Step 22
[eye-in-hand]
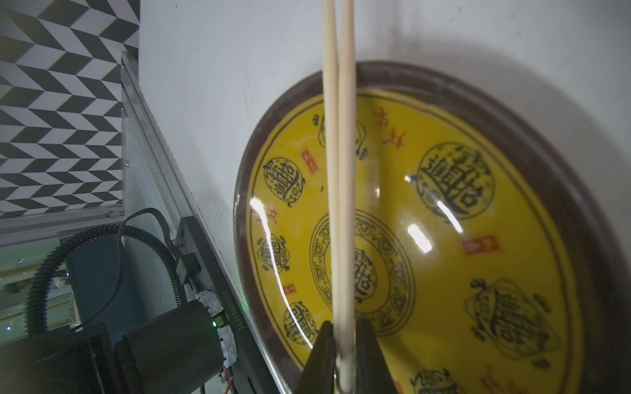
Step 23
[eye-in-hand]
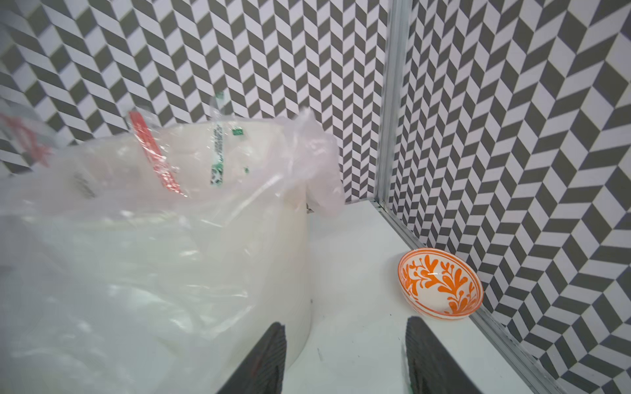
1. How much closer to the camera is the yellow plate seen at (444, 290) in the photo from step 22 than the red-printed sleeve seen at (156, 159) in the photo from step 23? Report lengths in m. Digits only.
0.152
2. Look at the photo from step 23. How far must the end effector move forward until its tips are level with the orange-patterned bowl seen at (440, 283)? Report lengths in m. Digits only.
0.219
